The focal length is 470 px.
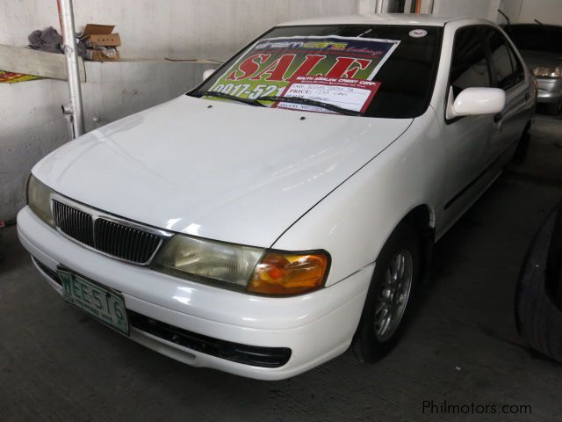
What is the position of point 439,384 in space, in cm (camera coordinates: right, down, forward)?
(66, 72, 197)

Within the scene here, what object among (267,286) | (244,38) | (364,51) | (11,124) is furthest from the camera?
(244,38)

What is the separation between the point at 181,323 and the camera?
153cm

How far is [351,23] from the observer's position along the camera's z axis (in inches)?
108

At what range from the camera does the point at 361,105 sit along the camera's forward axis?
223 centimetres

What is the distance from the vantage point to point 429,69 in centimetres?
232

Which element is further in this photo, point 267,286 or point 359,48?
point 359,48

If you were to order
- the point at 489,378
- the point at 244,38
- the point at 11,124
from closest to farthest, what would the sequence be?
the point at 489,378
the point at 11,124
the point at 244,38

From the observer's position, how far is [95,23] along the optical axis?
3582mm

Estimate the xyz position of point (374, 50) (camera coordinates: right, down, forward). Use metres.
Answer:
(0.49, -0.83, 2.46)

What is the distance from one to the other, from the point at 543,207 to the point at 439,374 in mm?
2444

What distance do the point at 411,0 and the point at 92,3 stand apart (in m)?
5.13

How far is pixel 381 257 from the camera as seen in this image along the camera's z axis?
1.74 m

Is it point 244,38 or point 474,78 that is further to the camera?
point 244,38

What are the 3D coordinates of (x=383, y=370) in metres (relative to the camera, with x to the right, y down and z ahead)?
(0.44, 0.69, 2.04)

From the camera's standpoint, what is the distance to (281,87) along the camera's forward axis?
246 cm

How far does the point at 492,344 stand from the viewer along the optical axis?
7.35ft

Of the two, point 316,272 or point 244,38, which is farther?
point 244,38

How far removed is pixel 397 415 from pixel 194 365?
80 centimetres

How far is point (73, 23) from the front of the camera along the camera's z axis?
279 centimetres

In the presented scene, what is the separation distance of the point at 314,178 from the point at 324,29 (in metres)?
1.42

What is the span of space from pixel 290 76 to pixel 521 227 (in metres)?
2.15

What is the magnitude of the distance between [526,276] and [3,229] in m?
3.14
